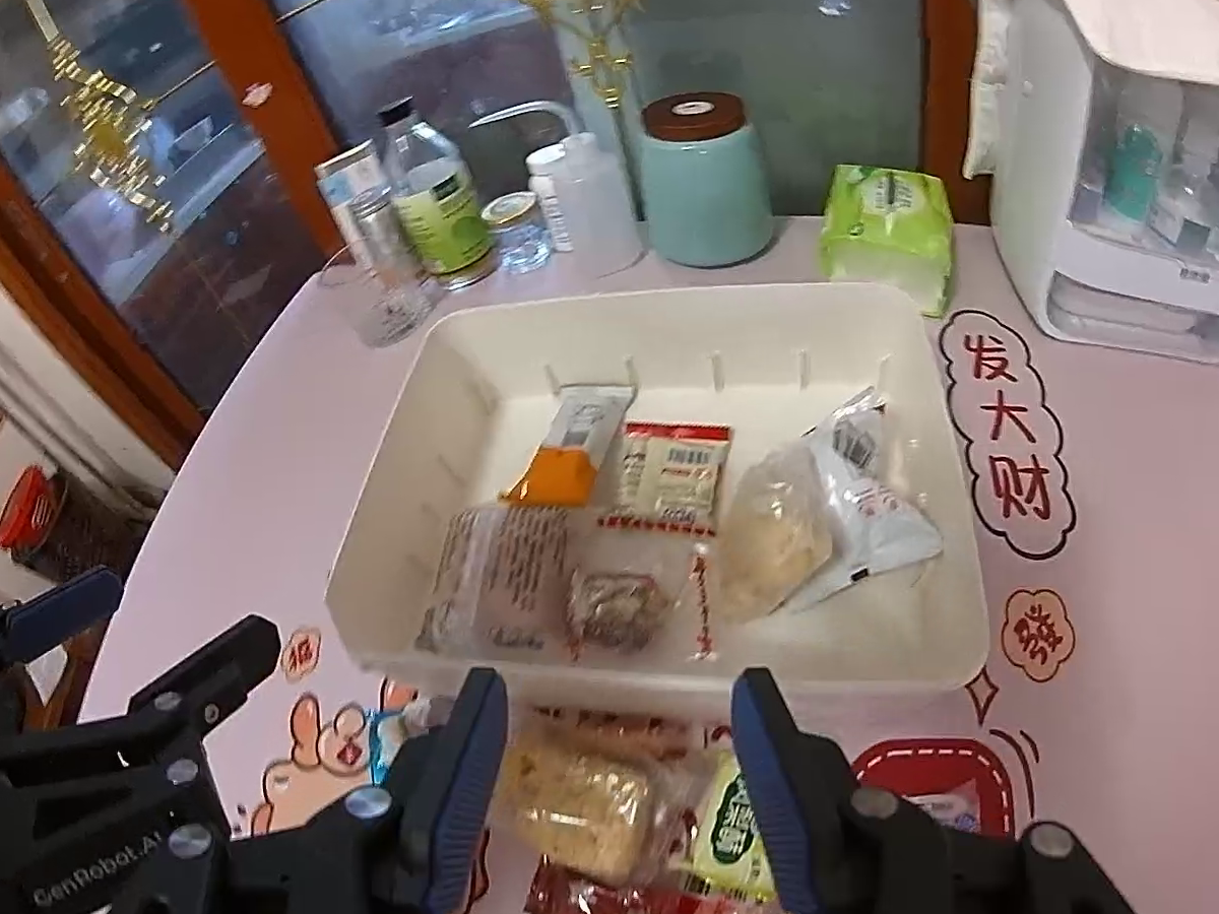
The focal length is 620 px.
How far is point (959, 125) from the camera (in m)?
0.40
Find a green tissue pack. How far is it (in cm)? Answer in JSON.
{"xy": [891, 230], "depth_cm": 38.1}
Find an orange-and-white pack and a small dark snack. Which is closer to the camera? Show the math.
Orange-and-white pack: at (566, 463), depth: about 35.7 cm
Small dark snack: at (617, 610), depth: about 31.3 cm
Compare the depths: 31.3 < 35.7
Closer to the camera: small dark snack
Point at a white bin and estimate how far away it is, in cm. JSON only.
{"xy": [957, 636], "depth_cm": 23.8}
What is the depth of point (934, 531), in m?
0.27
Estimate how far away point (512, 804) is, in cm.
27.2
